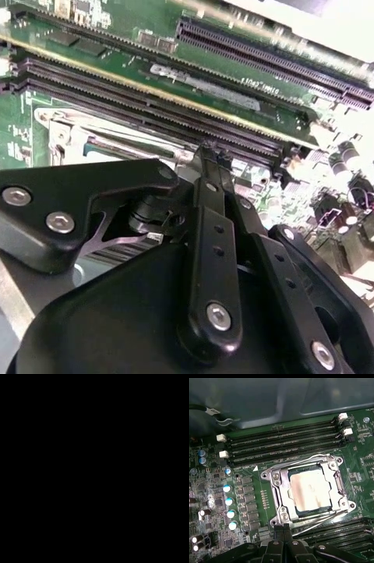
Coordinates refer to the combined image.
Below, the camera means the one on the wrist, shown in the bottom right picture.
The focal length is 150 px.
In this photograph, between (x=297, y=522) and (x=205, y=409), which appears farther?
(x=297, y=522)

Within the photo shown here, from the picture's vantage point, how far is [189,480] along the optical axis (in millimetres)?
175

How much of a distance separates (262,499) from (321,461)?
0.08 meters

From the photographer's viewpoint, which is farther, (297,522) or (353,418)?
(353,418)

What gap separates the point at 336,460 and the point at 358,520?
74 mm

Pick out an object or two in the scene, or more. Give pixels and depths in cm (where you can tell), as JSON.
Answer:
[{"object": "thin silvery wire lever", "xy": [318, 524]}, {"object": "green circuit board", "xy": [367, 470], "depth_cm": 19.6}, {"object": "cpu cover", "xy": [335, 479], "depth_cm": 18.4}]

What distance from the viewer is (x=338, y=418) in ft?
0.62

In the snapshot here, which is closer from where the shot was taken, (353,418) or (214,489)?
(214,489)

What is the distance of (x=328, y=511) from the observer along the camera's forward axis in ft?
0.58

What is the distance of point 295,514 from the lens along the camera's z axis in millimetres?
172

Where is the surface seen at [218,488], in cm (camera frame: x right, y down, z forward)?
(-7.4, 2.1, 17.6)

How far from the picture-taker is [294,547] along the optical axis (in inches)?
3.91

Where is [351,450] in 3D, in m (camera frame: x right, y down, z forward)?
(0.089, -0.025, 0.200)

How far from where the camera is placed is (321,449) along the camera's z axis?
193 millimetres

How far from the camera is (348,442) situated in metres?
0.18

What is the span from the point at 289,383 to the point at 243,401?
1.85 inches

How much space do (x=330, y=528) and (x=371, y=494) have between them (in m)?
0.07

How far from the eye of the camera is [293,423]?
0.20m
